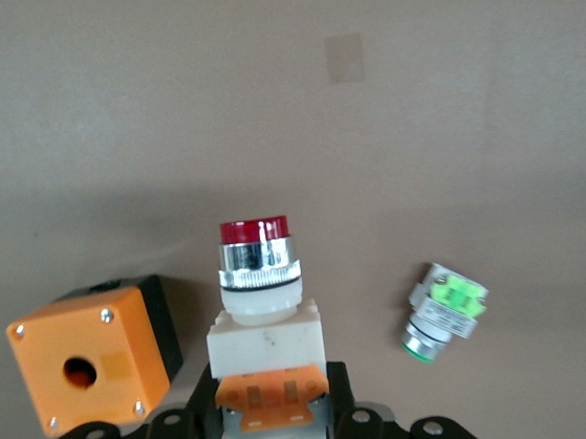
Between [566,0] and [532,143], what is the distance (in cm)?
8.7

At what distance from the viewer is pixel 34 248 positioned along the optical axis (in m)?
0.302

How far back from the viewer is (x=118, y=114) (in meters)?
0.281

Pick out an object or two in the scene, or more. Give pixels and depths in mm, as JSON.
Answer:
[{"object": "button", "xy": [263, 332], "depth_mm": 129}, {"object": "orange box", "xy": [91, 355], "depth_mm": 243}]

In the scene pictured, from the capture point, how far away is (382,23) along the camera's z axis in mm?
259

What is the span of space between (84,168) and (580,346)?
0.379m

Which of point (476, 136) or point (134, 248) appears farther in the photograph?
point (134, 248)

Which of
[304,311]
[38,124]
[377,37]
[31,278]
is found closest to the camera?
[304,311]

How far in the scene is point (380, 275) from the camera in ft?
0.944

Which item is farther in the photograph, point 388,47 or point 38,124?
point 38,124

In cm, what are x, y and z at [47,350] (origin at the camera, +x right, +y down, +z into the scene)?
(-14.8, 7.9, 24.5)

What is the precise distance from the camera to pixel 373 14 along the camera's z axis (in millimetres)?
259

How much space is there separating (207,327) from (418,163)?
0.193 m

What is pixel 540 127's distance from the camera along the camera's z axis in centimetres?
26.3

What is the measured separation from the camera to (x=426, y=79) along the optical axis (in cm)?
26.3

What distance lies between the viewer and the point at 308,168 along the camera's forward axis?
0.278m

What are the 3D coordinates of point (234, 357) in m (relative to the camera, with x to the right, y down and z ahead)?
(-0.019, 0.044, 0.129)

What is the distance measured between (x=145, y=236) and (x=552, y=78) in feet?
0.968
